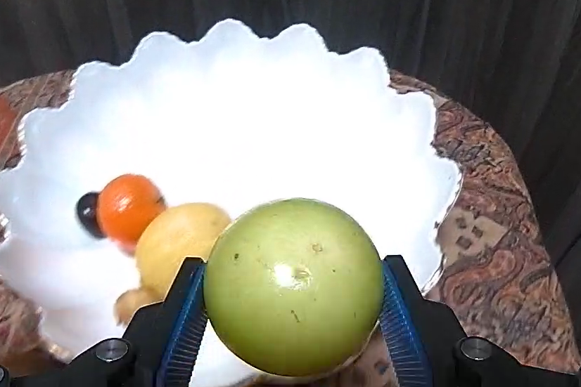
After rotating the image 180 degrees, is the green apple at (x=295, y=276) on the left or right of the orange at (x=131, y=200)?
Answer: Left
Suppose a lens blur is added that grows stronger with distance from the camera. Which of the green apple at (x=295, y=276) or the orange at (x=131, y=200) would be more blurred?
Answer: The orange
